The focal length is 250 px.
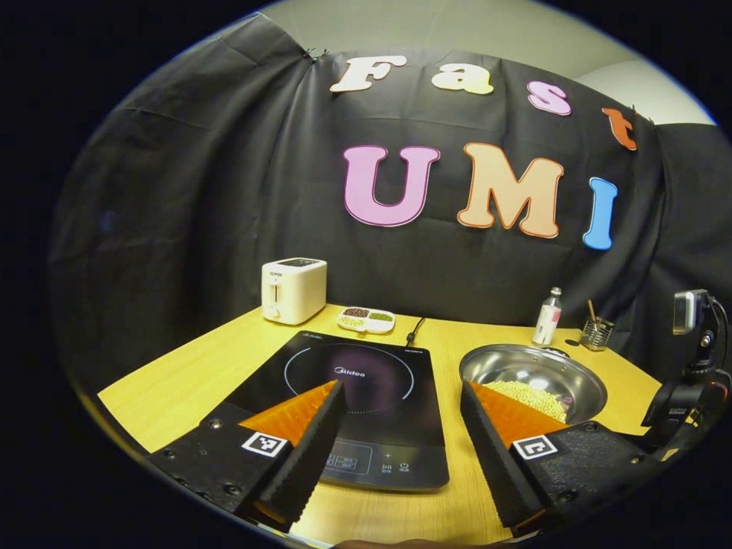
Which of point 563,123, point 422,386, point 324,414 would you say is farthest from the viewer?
point 563,123

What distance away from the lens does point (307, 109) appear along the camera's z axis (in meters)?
0.75

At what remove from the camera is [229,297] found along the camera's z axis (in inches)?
31.32

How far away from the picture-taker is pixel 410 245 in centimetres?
74.6

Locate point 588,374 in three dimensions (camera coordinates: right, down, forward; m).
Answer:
(0.378, 0.202, 0.256)

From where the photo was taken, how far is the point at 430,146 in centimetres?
65.7

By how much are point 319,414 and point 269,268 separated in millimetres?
554

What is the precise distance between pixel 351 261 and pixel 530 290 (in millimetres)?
607

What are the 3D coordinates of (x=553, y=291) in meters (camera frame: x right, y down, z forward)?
(0.496, 0.051, 0.511)

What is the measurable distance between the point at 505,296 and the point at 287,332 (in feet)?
2.15

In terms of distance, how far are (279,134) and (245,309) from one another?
76.5 centimetres

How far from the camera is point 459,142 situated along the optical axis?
0.63 meters

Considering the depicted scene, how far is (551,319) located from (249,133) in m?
1.20

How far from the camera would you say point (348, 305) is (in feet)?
2.77

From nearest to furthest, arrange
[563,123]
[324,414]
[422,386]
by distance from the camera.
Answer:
[324,414]
[422,386]
[563,123]

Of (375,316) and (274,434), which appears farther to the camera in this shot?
(375,316)

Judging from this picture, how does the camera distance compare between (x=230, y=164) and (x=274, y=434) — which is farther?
(x=230, y=164)

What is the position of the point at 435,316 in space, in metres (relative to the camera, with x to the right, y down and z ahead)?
(0.226, 0.159, 0.764)

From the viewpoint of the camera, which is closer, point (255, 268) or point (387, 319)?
point (387, 319)

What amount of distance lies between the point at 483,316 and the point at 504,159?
584 millimetres

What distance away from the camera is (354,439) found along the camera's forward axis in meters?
0.20

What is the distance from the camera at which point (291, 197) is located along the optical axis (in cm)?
81.5

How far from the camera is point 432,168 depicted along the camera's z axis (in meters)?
0.67
